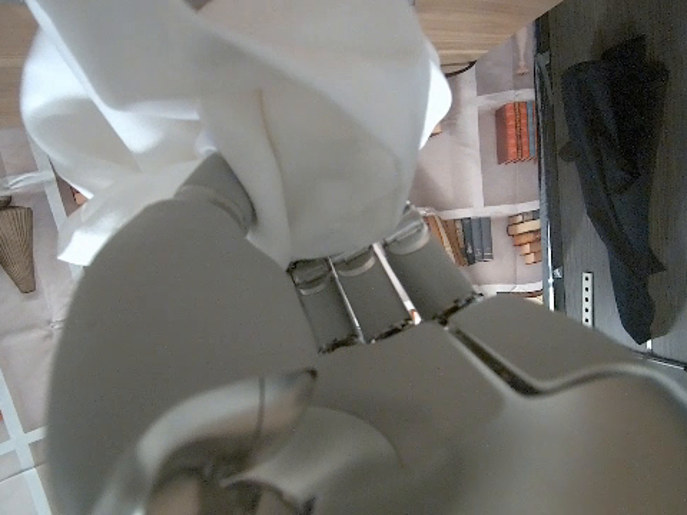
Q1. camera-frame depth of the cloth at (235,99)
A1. 9 centimeters.

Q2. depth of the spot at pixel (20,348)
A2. 43 centimeters.

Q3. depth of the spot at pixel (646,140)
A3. 157 centimeters.

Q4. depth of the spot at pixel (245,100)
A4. 9 centimeters.

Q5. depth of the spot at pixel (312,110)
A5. 9 centimeters.

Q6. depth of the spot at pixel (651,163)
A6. 156 centimeters.

